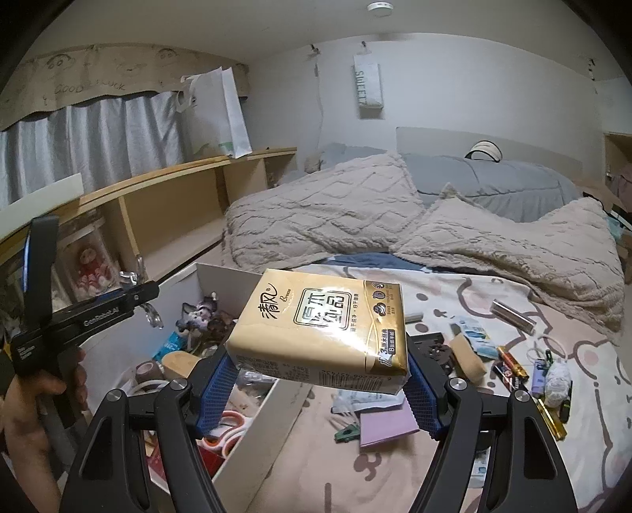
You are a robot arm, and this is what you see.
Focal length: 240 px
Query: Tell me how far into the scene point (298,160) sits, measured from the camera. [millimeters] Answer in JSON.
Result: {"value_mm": 1302}
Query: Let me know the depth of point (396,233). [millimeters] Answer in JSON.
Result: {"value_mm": 681}
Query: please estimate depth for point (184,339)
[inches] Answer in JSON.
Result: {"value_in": 12.3}
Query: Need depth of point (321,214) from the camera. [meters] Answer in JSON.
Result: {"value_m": 0.686}
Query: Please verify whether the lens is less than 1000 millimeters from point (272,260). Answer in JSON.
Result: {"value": true}
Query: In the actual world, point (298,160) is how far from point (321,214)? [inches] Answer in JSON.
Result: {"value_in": 31.0}
